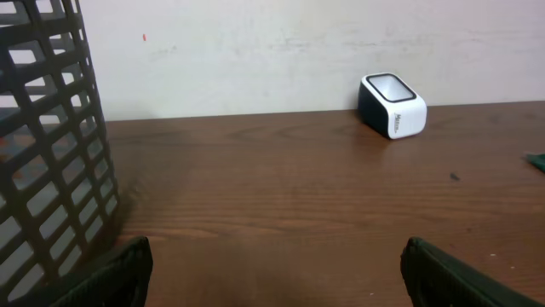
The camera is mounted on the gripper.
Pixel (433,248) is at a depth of 0.08 m.
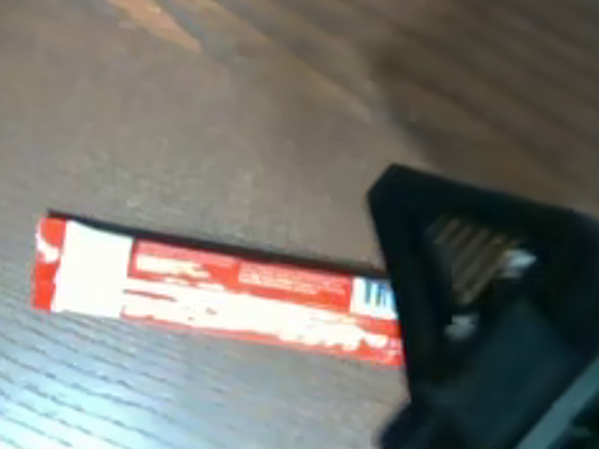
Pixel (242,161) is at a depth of 0.33 m.
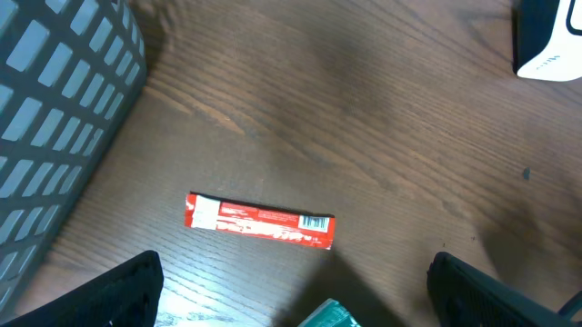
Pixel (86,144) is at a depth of 0.27 m.
